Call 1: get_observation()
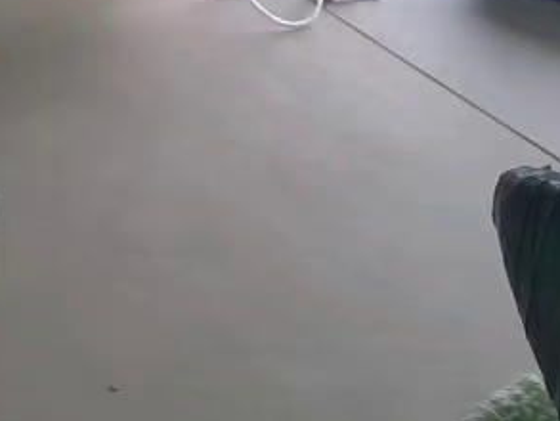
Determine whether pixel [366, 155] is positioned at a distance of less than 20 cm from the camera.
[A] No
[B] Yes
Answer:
A
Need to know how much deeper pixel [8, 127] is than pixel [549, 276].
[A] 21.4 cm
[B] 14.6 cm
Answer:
A
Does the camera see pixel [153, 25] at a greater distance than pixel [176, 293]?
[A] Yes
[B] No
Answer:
A
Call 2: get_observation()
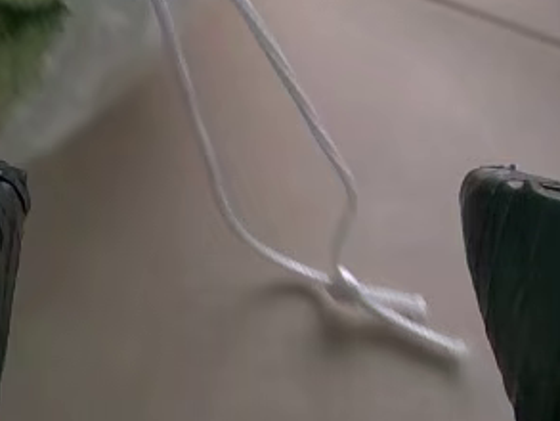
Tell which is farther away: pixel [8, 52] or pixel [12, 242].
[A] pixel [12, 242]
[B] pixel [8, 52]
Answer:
B
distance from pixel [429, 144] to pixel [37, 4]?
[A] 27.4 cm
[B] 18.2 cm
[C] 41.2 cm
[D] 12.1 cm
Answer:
D
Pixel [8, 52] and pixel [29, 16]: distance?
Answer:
0.9 cm
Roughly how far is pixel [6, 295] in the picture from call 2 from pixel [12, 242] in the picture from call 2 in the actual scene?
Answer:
0.8 cm
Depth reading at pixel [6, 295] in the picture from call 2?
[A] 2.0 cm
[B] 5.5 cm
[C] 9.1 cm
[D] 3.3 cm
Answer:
C
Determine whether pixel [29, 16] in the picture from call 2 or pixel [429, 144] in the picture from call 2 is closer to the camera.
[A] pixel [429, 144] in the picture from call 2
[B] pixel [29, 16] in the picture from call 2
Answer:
B
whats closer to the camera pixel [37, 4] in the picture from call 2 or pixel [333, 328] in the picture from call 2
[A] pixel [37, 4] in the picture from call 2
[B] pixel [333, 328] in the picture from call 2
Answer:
A
